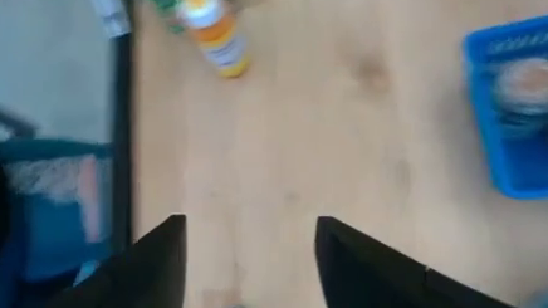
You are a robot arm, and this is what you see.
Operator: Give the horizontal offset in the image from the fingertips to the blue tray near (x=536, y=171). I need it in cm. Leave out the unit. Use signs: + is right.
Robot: 21.7
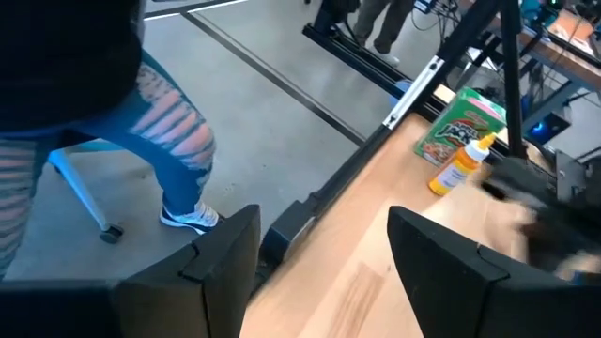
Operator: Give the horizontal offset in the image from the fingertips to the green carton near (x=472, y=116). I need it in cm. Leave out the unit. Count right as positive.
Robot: 24.1
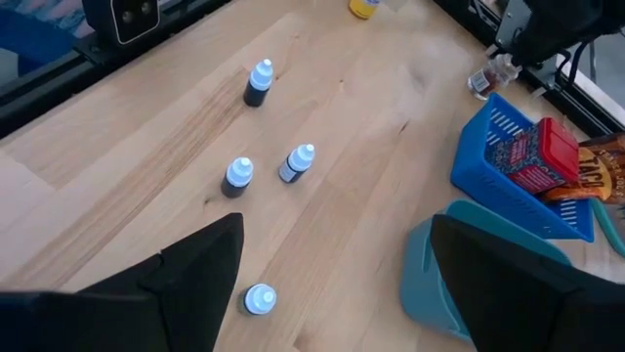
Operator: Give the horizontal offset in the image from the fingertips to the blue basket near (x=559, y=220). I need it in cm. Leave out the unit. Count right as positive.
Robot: 23.2
